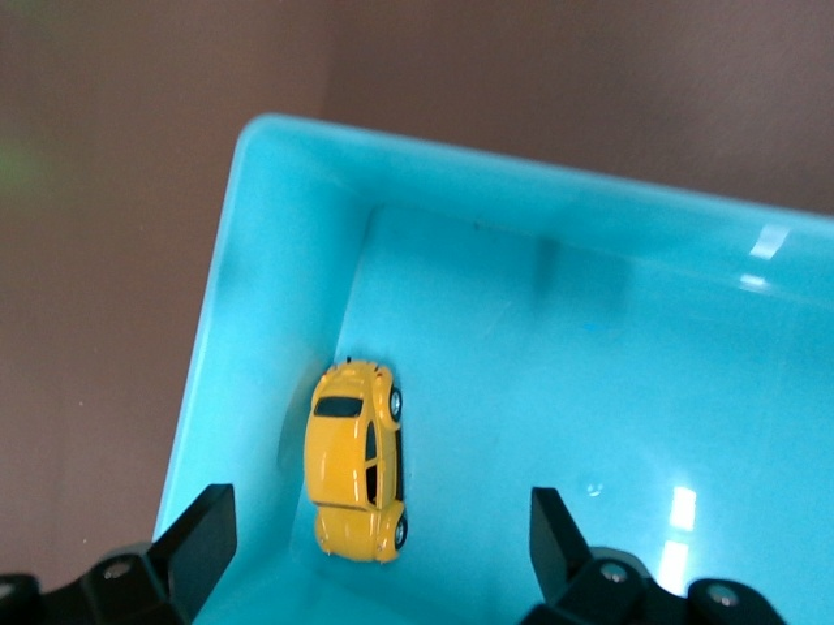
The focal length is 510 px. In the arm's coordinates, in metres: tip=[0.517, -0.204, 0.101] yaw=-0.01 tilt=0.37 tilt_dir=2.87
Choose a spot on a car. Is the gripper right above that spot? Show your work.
Car: pixel (355, 456)
Spot straight below the gripper: (469, 423)
Error right in the image ≈ -0.049 m
Error up in the image ≈ -0.011 m
Image right, in the arm's axes = (cos(yaw), sin(yaw)) = (cos(-0.01), sin(-0.01)) = (1.000, -0.010)
Image up, in the arm's axes = (-sin(yaw), cos(yaw)) = (0.010, 1.000)
Move = error right * image right + error up * image up = -0.049 * (1.000, -0.010) + (-0.011) * (0.010, 1.000) = (-0.049, -0.011) m
Target = tip + move = (0.517, -0.204) + (-0.049, -0.011) = (0.468, -0.215) m
Distance to move = sqrt((-0.049)^2 + (-0.011)^2) = 0.050 m
Lined up (within 0.02 m)? 0.050 >= 0.02, so no
